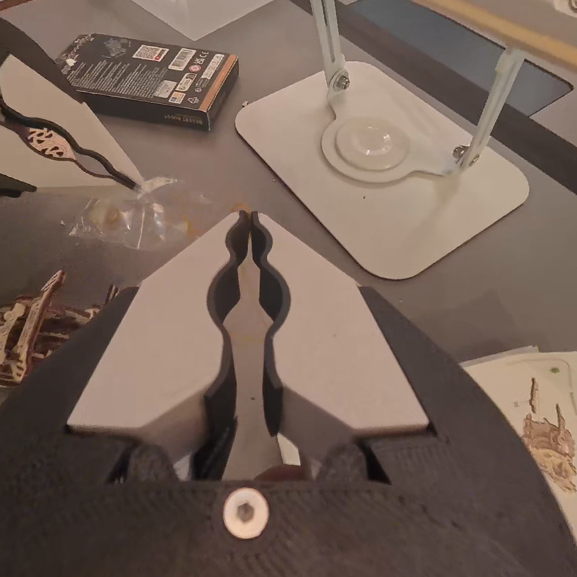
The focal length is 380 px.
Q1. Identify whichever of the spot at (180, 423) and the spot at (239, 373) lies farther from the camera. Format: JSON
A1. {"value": "spot at (239, 373)"}

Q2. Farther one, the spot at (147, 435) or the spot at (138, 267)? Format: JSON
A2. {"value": "spot at (138, 267)"}

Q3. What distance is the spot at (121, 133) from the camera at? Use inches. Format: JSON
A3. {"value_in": 13.4}

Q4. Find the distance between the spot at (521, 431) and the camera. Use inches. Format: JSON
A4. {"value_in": 8.8}

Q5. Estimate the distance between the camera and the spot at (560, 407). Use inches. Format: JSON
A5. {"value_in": 9.0}

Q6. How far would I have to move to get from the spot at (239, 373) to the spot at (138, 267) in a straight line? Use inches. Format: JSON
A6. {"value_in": 4.4}

